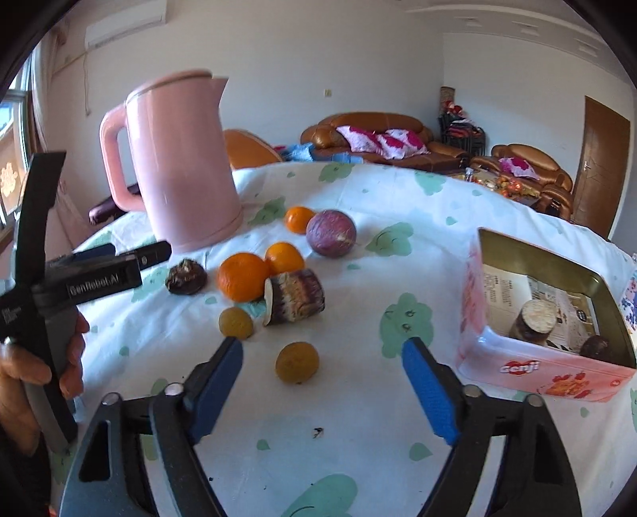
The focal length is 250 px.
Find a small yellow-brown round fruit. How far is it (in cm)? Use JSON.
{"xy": [297, 361], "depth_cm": 14.2}
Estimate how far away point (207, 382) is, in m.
0.072
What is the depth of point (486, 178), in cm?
161.5
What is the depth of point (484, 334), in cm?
12.1
